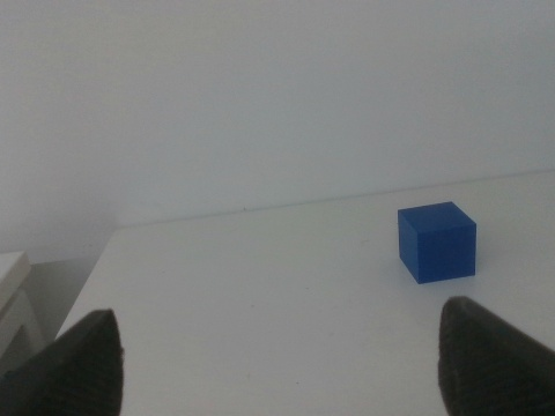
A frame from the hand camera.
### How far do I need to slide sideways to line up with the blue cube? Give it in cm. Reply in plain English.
13.3 cm right, roughly.

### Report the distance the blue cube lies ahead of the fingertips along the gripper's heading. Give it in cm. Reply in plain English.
It's 29.2 cm.

